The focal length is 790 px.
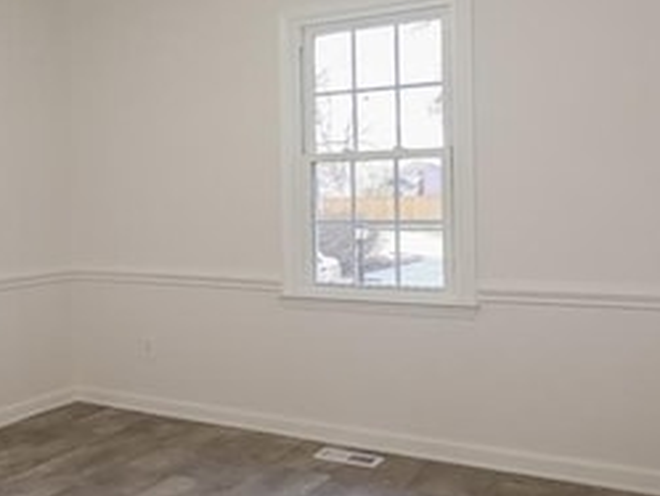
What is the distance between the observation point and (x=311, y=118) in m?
4.24

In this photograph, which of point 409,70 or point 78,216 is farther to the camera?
point 78,216

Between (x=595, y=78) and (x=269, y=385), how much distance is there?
2.24 meters

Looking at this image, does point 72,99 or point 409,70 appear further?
point 72,99

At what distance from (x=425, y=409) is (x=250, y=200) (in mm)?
1403

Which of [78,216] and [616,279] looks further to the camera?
[78,216]

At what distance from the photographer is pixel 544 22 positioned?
368 cm

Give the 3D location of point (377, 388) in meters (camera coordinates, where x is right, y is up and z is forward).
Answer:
(0.21, -0.69, 4.13)

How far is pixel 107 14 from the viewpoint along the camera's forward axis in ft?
15.2

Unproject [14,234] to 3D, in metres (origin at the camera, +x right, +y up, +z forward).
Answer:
(-1.86, 0.08, 4.40)

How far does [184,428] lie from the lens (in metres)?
4.41

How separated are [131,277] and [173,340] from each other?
18.6 inches

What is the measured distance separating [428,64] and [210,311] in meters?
1.81

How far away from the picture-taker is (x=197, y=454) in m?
3.96

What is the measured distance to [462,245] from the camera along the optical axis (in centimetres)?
388

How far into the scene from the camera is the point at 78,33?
4743mm

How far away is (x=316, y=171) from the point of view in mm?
4256

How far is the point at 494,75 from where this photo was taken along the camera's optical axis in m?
3.79

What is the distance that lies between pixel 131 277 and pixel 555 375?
7.89ft

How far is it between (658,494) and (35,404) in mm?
3218

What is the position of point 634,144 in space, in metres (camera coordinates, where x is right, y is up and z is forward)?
(1.26, 0.45, 3.58)
